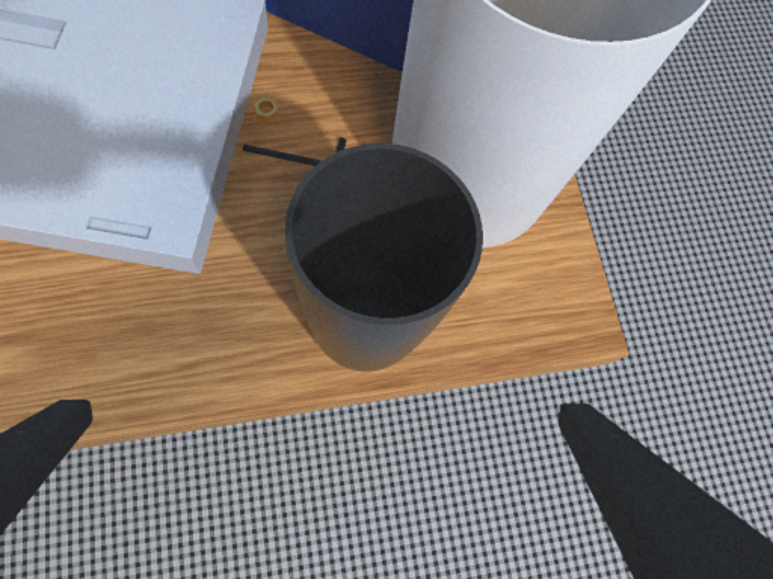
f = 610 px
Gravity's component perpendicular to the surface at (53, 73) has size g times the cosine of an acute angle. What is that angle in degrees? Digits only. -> 0
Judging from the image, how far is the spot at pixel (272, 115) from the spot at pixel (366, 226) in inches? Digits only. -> 4.5
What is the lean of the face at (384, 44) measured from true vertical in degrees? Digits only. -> 0
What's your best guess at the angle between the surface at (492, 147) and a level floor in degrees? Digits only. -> 89
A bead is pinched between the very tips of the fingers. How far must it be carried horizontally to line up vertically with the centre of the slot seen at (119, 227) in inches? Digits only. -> 6.3
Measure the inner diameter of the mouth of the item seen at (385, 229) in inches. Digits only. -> 2.7
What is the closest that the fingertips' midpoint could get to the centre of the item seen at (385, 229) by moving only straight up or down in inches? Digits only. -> 3.2
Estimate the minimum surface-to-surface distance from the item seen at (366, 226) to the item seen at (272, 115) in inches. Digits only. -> 4.1
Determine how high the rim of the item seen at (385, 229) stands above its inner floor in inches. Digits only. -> 4.4
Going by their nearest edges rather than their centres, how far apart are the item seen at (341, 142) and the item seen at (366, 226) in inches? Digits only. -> 2.4
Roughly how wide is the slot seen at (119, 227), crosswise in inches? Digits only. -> 0.3
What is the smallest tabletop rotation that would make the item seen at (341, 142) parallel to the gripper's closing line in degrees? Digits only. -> 10
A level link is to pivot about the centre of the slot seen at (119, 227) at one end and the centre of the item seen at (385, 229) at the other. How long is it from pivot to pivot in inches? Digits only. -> 5.3
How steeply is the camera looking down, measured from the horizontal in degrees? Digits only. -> 70
